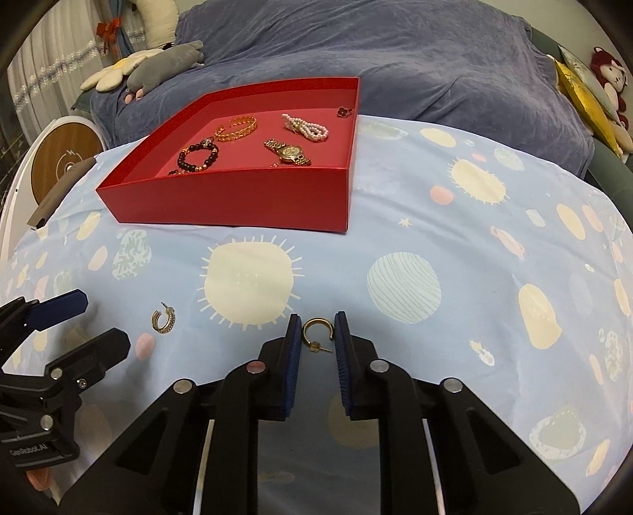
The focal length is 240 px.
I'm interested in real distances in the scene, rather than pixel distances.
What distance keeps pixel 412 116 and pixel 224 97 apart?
0.531 metres

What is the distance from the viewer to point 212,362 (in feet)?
0.381

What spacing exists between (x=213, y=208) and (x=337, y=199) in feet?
0.287

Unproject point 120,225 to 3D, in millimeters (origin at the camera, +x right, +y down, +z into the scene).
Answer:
(-204, -33, 192)

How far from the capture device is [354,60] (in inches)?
22.30

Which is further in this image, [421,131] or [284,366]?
[421,131]

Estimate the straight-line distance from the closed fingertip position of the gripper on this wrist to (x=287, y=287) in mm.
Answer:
29

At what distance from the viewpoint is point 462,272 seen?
13.7 centimetres

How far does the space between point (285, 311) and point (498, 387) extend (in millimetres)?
131

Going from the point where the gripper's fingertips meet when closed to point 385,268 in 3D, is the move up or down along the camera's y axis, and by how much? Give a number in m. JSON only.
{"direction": "up", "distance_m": 0.030}

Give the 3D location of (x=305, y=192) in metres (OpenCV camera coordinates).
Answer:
(-0.006, -0.037, 0.136)

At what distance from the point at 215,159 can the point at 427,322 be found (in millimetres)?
256

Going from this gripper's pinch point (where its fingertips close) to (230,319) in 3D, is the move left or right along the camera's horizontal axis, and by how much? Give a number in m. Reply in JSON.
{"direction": "left", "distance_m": 0.051}

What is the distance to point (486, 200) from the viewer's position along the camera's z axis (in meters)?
0.176

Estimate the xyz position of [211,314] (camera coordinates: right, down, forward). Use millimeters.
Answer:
(-63, 34, 134)

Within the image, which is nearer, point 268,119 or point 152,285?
point 152,285

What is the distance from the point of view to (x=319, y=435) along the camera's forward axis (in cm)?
9.2

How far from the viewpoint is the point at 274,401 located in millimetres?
67

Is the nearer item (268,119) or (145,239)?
(145,239)

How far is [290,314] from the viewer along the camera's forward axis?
0.397ft

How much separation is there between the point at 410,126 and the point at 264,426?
1.098 ft

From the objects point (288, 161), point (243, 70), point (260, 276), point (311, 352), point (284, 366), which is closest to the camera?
point (284, 366)

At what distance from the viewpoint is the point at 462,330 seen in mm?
116

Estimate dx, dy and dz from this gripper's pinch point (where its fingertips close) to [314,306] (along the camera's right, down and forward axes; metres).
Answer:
(-0.002, -0.009, 0.005)

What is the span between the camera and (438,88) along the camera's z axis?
0.517 metres

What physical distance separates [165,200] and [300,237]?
109 millimetres

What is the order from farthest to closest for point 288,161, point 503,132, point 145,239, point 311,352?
point 503,132 > point 288,161 > point 145,239 > point 311,352
